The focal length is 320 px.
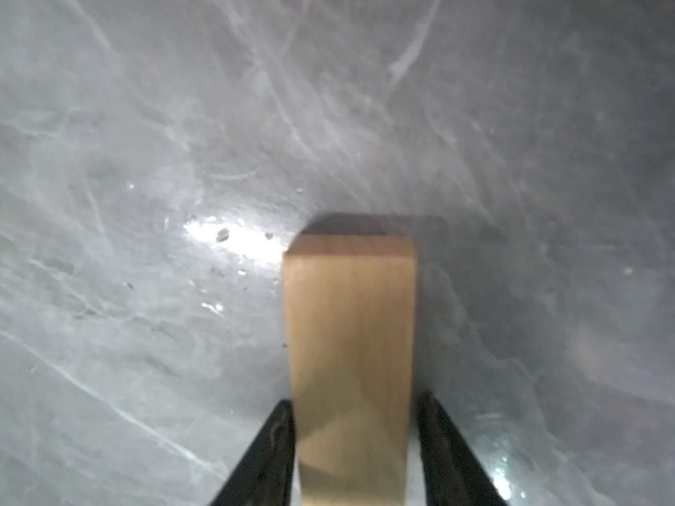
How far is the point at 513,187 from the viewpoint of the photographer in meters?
0.073

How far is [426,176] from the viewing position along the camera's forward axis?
0.074m

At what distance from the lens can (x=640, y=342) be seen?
82mm

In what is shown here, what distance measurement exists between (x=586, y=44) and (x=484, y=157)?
0.089 feet

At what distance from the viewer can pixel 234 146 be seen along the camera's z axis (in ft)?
0.249

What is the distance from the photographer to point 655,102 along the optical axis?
64mm

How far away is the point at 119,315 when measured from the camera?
0.316 ft

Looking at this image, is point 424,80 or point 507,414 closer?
point 424,80

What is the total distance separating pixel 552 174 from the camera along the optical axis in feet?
0.232

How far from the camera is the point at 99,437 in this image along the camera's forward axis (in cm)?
11.4

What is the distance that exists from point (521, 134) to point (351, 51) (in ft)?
0.133

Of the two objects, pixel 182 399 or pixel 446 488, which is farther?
pixel 182 399

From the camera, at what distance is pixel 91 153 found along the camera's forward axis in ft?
0.264

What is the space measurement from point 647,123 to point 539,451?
0.086 metres

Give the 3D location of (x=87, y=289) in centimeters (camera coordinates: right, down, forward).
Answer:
(-7.2, 0.9, 9.4)

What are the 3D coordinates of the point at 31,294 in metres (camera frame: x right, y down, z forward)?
(-0.090, 0.011, 0.097)

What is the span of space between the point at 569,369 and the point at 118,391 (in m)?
0.134

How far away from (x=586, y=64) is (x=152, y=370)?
134 millimetres

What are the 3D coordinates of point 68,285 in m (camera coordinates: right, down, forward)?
(-0.078, 0.009, 0.095)

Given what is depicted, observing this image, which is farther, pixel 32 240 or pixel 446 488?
pixel 32 240

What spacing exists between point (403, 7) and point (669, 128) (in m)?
0.061
